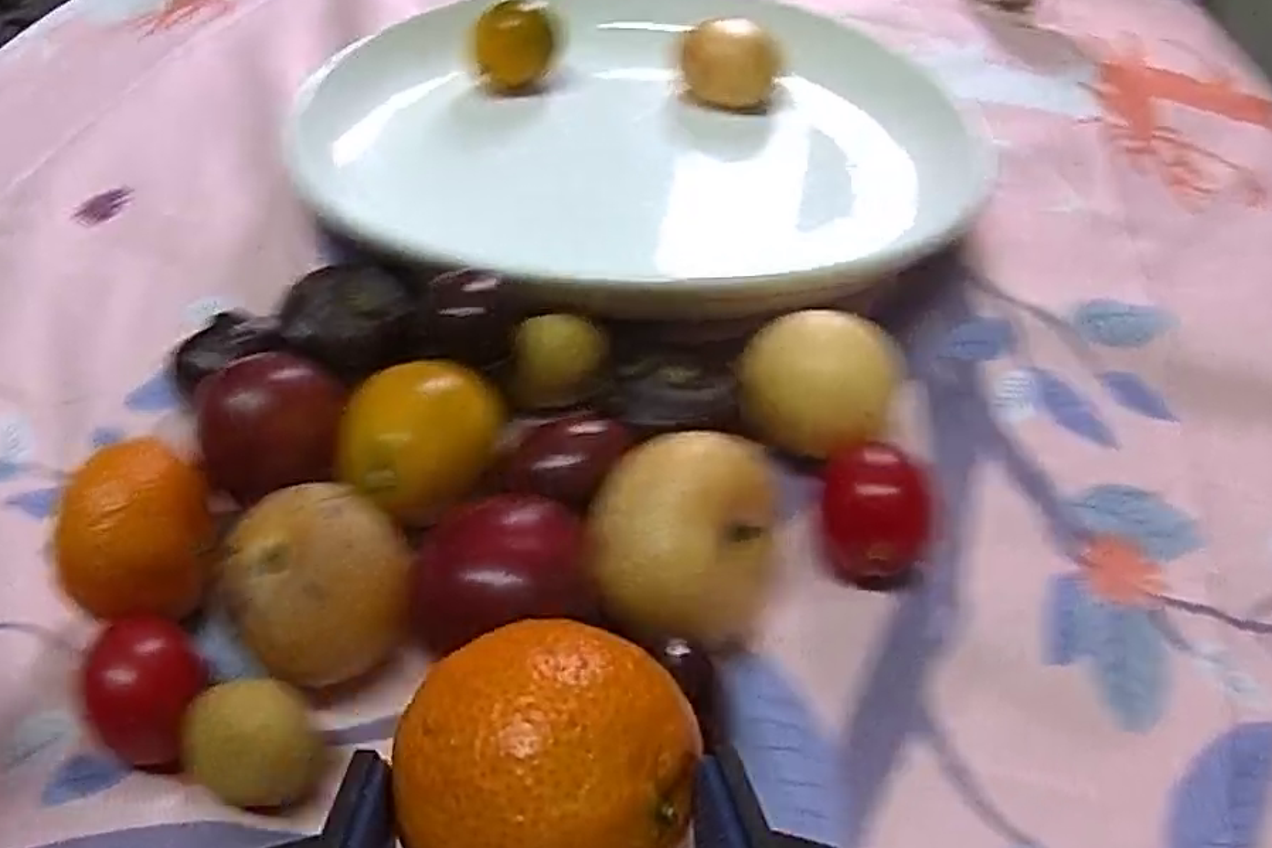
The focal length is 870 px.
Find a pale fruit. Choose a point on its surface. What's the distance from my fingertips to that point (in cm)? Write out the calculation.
Where the fingertips would meet: at (557, 793), depth ≈ 12.9 cm
Pale fruit: at (684, 513), depth ≈ 16.8 cm
Ahead = object depth - fingertip depth = 16.8 - 12.9 = 3.9 cm
Right of the fingertips ≈ 2.5 cm
Down from the fingertips ≈ -4.4 cm
Distance = √(ahead² + right² + down²) = √(3.9² + 2.5² + (-4.4)²) = 6.4 cm
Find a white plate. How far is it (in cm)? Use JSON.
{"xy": [598, 186], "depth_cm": 28.7}
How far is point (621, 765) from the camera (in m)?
0.102
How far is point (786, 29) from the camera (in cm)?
33.2
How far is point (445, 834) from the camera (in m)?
0.103
